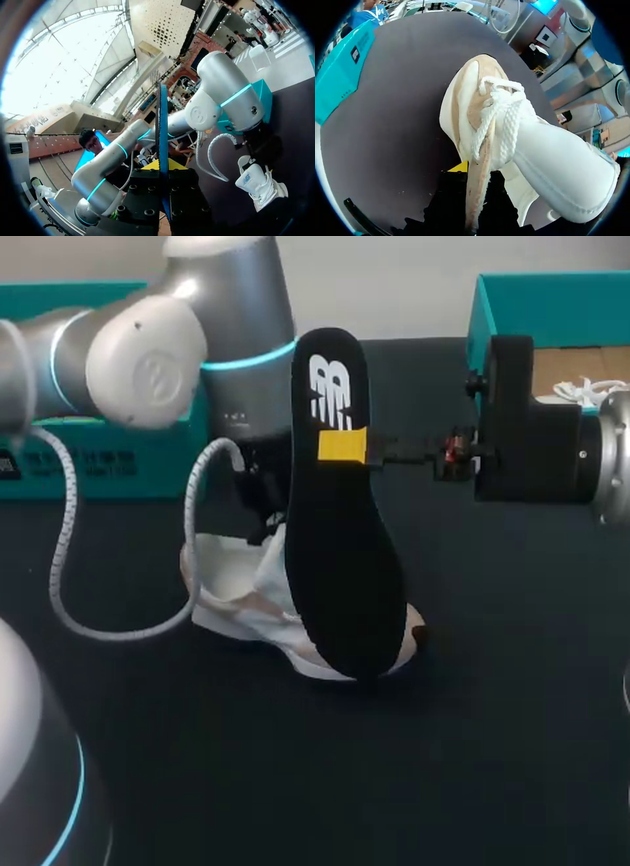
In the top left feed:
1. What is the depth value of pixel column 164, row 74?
Approx. 721.5 cm.
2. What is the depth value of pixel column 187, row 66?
Approx. 635.1 cm.
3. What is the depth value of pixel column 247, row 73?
Approx. 208.2 cm.
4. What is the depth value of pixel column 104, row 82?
Approx. 624.3 cm.
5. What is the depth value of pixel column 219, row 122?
Approx. 61.0 cm.
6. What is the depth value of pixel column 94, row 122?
Approx. 568.2 cm.
